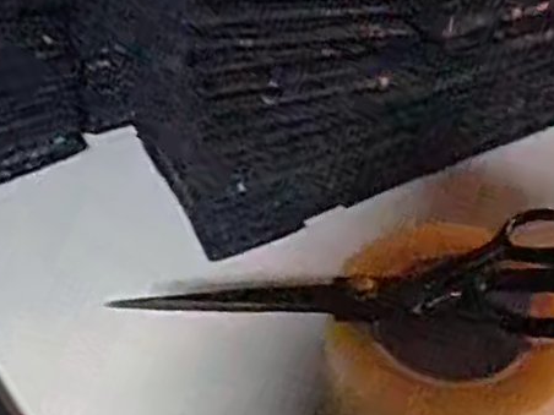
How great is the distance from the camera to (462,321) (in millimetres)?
369

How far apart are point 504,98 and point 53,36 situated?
0.917ft

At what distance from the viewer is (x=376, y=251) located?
0.405 metres

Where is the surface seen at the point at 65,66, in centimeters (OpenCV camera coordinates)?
(-13.0, -8.7, 50.3)

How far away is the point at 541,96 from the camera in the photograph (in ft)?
1.673

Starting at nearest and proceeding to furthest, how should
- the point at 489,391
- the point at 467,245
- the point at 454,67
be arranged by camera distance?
the point at 489,391, the point at 467,245, the point at 454,67

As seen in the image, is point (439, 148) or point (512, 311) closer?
point (512, 311)

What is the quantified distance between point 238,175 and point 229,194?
13 mm

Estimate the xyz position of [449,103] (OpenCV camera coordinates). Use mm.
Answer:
(105, -64, 485)

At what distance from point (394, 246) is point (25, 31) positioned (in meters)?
0.253

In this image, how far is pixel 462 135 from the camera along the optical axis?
1.646 ft

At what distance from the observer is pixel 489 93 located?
490mm

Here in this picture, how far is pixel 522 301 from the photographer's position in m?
0.373

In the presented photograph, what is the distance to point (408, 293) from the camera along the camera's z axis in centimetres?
37.7

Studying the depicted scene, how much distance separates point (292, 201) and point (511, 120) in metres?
0.155

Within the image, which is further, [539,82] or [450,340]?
[539,82]

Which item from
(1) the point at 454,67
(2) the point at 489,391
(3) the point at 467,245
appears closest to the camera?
(2) the point at 489,391

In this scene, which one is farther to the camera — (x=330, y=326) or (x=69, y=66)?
(x=69, y=66)

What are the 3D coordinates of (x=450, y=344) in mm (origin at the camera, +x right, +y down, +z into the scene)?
(81, 64, 369)

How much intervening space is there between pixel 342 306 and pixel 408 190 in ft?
0.462

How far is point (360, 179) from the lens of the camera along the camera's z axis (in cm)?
49.0

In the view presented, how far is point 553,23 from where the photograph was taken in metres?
0.477

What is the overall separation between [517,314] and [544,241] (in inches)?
2.04
